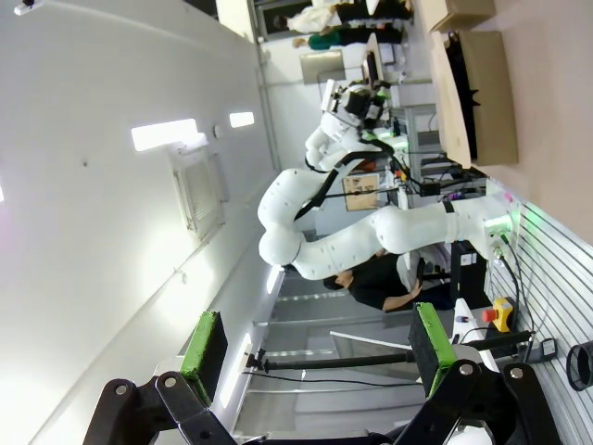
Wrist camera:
pixel column 576, row 187 depth estimate: 1.1 feet
closer to camera (the box located at column 482, row 93 vs pixel column 372, row 37): The box located at column 482, row 93
distance from camera to pixel column 395, row 416: 8.8 feet
larger camera distance pixel column 183, row 82 or pixel column 331, row 355: Pixel column 331, row 355
range delta pixel column 335, row 311 minus pixel column 180, row 339: 6.2 feet
line length pixel column 331, row 355 to the box located at column 482, row 93: 11.5 feet
